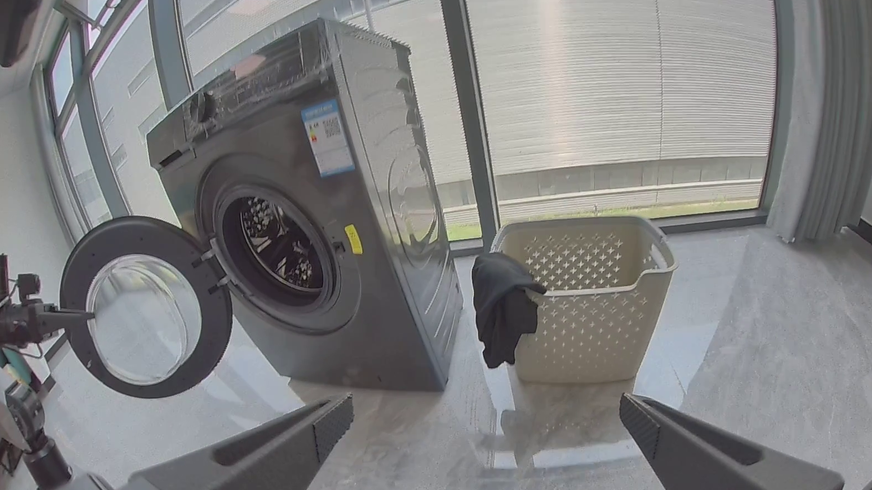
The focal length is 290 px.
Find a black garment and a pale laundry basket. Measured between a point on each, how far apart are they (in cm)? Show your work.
Black garment: pixel (505, 313), depth ≈ 51.4 cm
Pale laundry basket: pixel (606, 271), depth ≈ 74.7 cm
Offset in the image plane ≈ 30.3 cm
Depth offset = 74.7 - 51.4 = 23.3 cm
Distance = √(offset in the image plane² + depth offset²) = √(30.3² + 23.3²) = 38.2 cm
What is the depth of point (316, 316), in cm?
61.2
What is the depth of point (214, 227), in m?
0.518
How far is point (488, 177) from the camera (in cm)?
105.5
